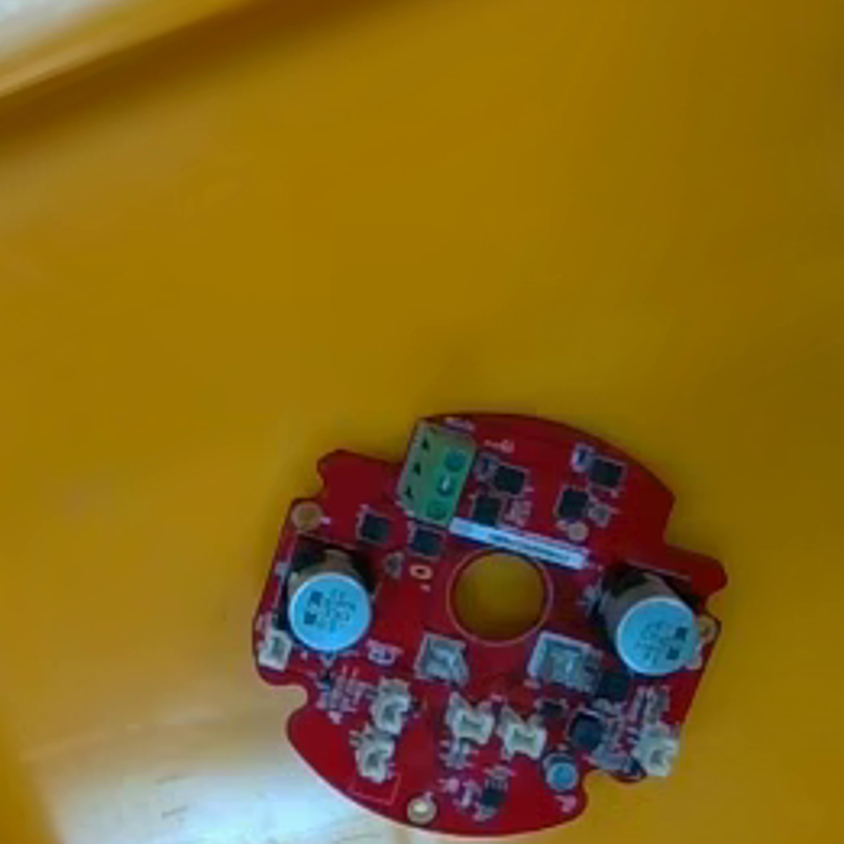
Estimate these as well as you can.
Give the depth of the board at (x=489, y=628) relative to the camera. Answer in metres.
0.260 m
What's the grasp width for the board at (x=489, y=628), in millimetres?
90 mm
